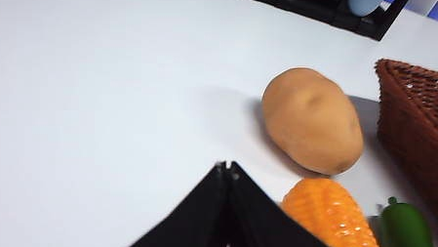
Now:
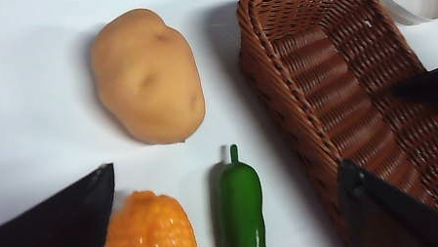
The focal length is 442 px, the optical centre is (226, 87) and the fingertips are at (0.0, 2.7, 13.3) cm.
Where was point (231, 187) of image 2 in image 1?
[395, 218]
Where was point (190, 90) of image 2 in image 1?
[349, 117]
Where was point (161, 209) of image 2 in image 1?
[332, 182]
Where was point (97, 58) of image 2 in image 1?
[267, 97]
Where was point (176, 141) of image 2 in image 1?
[336, 163]
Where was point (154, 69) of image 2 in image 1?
[319, 93]
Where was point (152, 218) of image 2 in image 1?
[325, 185]
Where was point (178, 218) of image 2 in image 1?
[348, 196]
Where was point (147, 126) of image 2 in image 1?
[312, 139]
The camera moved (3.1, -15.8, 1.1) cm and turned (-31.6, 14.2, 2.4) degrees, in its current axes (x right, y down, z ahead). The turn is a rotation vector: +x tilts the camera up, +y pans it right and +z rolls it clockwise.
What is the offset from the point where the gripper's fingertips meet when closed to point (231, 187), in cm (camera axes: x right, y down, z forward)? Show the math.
In image 1: (395, 218)
Lens distortion: small
With the camera's turn undone = (395, 218) rotated by (31.6, -14.2, -2.4) degrees = (275, -38)
Parallax in y = -38 − 187 = -225 px
Pixels from centre = -38 − 87 = -125 px
Depth = (focal length × move down − pixels from centre × move ahead) / parallax = (442 × (-15.8) − (-125) × 1.1) / (-225) = (-6983.6 − (-137.5)) / (-225) = -6846.1 / (-225) = 30.4 cm
Right of the camera = (x − centre x) × depth / focal length = (231 − 226) × 30.4 / 442 = 0.3 cm
Down from the camera = (y − centre y) × depth / focal length = (187 − 87) × 30.4 / 442 = 6.9 cm
From the fingertips = (right, down, depth) − fingertips = (0.3, 6.9, 30.4) − (0.0, 2.7, 13.3) = (0.3, 4.2, 17.1) cm
Between the fingers? no
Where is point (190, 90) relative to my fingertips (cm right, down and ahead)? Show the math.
In image 1: (349, 117)
Lens distortion: small
With the camera's turn undone = (349, 117) rotated by (31.6, -14.2, -2.4) degrees = (237, -146)
Parallax in y = -146 − 90 = -236 px
Pixels from centre = -146 − 87 = -233 px
Depth = (focal length × move down − pixels from centre × move ahead) / parallax = (442 × (-15.8) − (-233) × 1.1) / (-236) = (-6983.6 − (-256.3)) / (-236) = -6727.3 / (-236) = 28.5 cm
Right of the camera = (x − centre x) × depth / focal length = (190 − 226) × 28.5 / 442 = -2.3 cm
Down from the camera = (y − centre y) × depth / focal length = (90 − 87) × 28.5 / 442 = 0.2 cm
From the fingertips = (right, down, depth) − fingertips = (-2.3, 0.2, 28.5) − (0.0, 2.7, 13.3) = (-2.3, -2.5, 15.2) cm
Between the fingers? no
